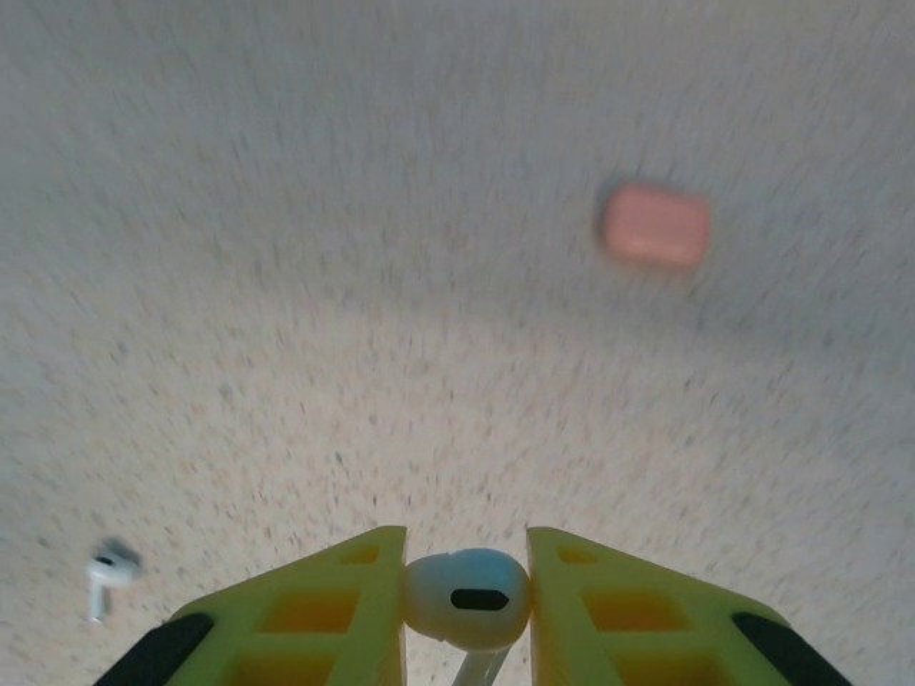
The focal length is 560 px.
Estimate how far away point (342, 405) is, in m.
0.30
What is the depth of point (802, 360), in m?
0.32
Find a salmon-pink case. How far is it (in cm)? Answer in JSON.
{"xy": [655, 226], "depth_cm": 31.0}
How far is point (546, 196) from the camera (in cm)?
33.5
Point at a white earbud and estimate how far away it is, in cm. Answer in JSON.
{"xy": [465, 600], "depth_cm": 8.3}
